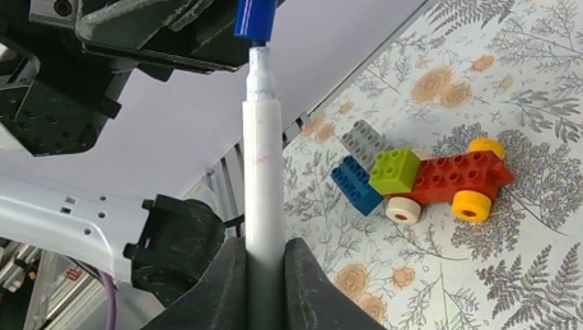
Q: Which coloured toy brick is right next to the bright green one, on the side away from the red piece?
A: The blue brick is next to the green one.
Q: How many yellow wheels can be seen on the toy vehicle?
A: Two
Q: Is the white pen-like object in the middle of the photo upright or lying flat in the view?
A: Upright
Q: How far do you reckon the white pen @ (x=264, y=200) is from the point at (x=73, y=0)? Answer in a sentence.
A: The distance separating the white pen @ (x=264, y=200) and the point at (x=73, y=0) is roughly 10.8 centimeters.
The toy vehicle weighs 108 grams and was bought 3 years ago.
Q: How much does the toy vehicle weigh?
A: The toy vehicle weighs 108 grams.
